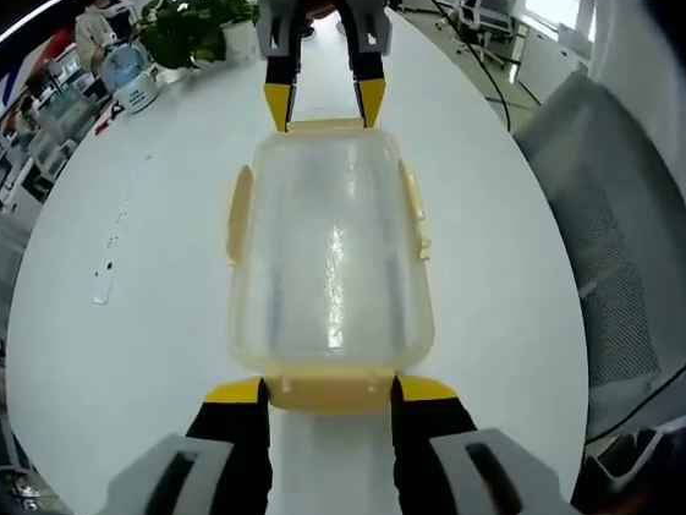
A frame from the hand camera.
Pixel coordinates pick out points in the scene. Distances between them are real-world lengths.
Distance between point (340,418) and point (180,149) please
Around 42.8 cm, point to point.

Q: distance between point (209,360) and point (131,154)?
44.7 cm

From the camera, how far is point (340,418)?
It's about 17.6 cm away.

how far away is point (453,290) from the camera in this shot
I'd say 21.8 cm.

please estimate depth for point (209,360)
Approximately 19.9 cm.

Tell me the distance between the camera and point (132,352).
Somewhere near 20.0 cm.

Order point (151,427) and point (180,149) by distance to the camera: which is closest?
It looks like point (151,427) is nearer.

Q: distance between point (132,352) and point (453,290)?
Around 33.9 cm.

